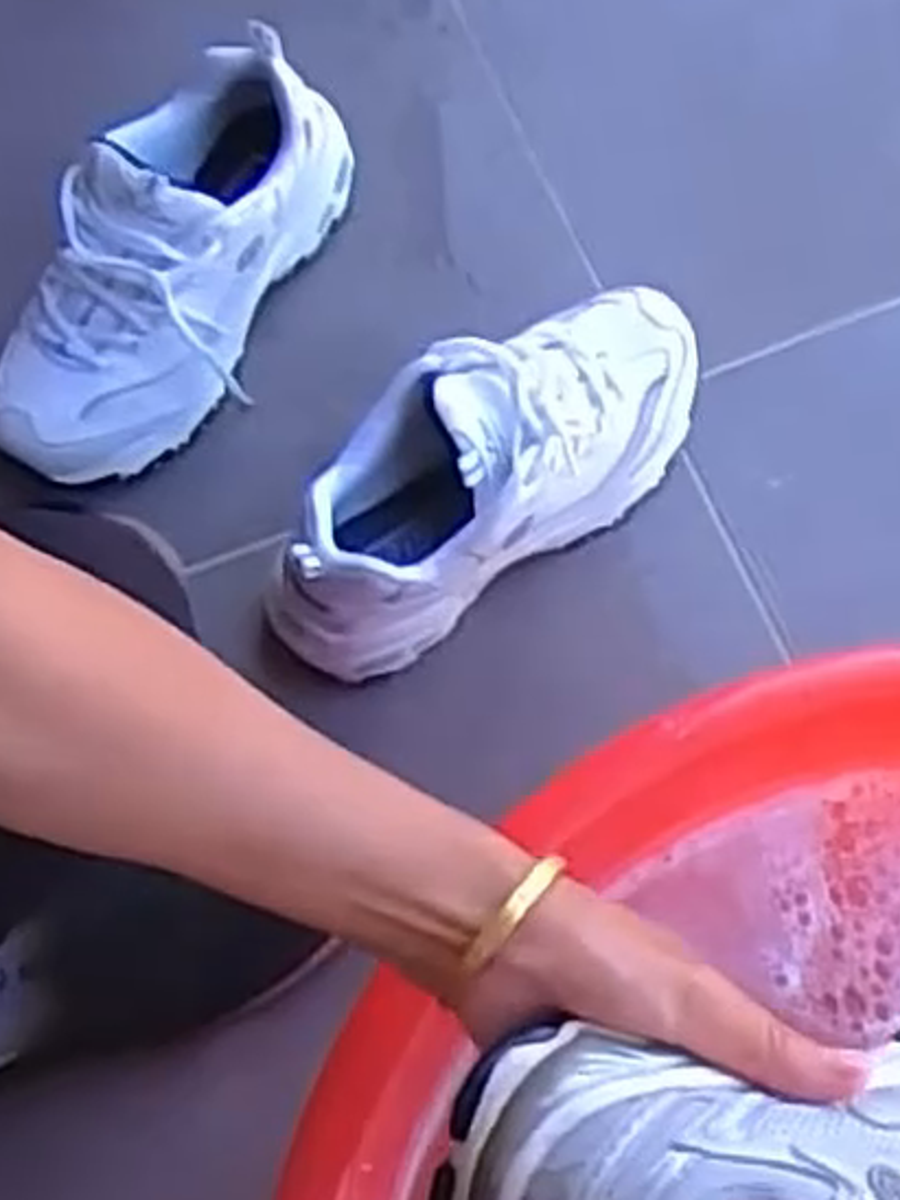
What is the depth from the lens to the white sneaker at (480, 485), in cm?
72.9
